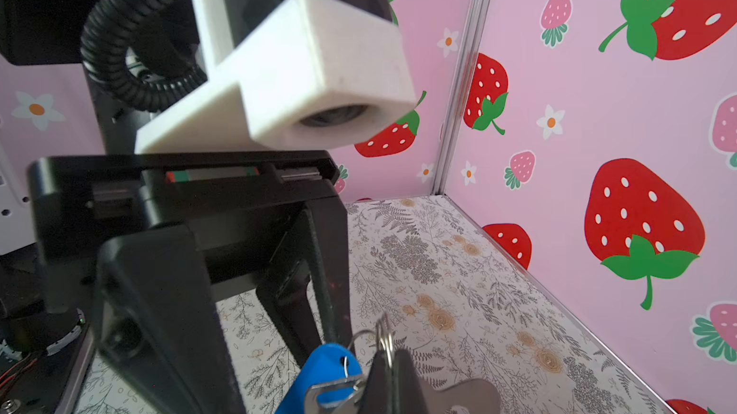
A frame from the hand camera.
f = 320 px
Left or right: which way must the jaws travel to line up with the blue tag?
left

How far does the arm still need to advance before the fingertips are even with the blue tag, in m?
0.011 m

